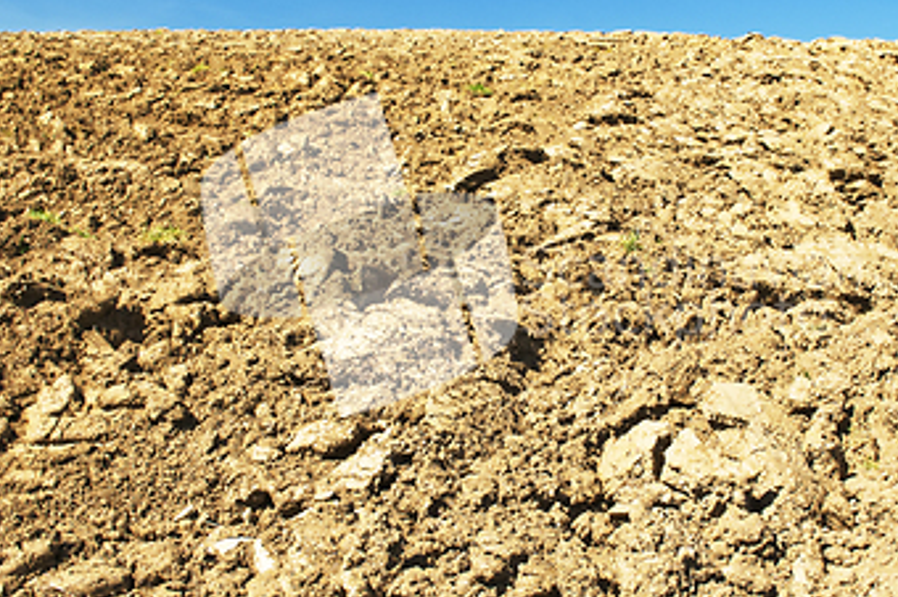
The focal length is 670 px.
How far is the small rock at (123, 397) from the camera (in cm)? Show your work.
Edges: (96, 401), (144, 396)
Real size: about 37.1 cm
Size in the image = sqrt((144 - 96)^2 + (401 - 396)^2) = 48 px
Depth = focal length * real size / size in the image = 670 * 37.1 / 48 = 517.9 cm
